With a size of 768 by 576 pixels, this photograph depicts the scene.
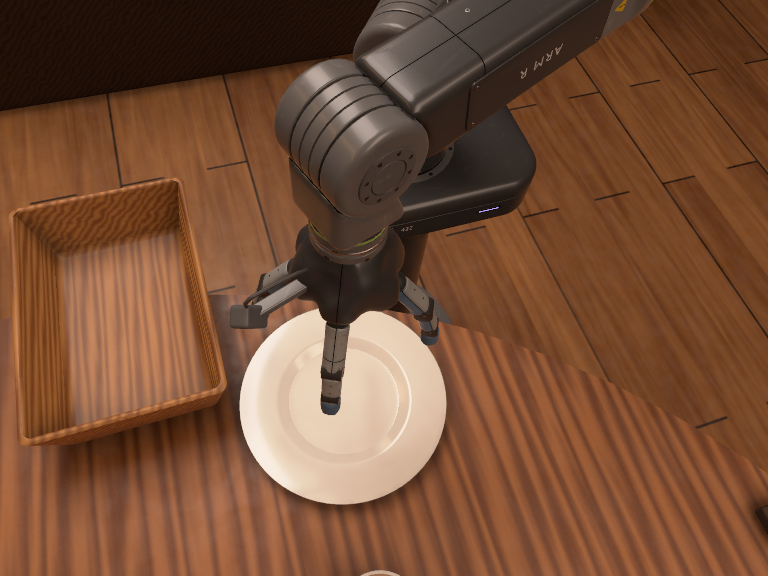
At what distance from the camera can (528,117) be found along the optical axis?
210.5cm

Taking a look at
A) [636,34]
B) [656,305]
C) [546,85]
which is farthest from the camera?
[636,34]

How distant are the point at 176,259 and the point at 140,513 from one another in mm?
337

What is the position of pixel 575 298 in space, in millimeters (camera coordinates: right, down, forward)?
(562, 31, 1753)

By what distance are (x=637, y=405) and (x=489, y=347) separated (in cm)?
20.7

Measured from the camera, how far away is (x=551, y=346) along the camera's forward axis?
167.1cm

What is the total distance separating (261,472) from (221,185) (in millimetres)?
1321

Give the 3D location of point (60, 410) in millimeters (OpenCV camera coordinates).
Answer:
(-384, 145, 708)

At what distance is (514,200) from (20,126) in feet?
5.78

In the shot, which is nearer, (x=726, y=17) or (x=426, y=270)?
(x=426, y=270)

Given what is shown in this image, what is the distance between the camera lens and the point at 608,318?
172.8 cm

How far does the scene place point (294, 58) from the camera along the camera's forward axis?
2.13m

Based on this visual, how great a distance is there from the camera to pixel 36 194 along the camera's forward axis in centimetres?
179.9

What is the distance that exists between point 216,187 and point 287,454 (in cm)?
131.9

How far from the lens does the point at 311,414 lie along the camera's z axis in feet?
2.45

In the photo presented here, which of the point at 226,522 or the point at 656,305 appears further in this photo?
the point at 656,305

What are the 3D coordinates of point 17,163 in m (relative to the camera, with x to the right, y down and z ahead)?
(-1.136, -0.386, 1.851)

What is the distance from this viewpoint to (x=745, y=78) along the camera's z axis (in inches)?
90.15

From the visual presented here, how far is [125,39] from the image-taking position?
186.5 cm

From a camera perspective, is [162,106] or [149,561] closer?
[149,561]

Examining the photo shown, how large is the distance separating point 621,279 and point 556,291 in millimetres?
213

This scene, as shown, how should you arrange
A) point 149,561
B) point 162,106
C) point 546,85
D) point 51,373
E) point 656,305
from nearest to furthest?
point 149,561, point 51,373, point 656,305, point 162,106, point 546,85

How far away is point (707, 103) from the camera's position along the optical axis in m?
2.21
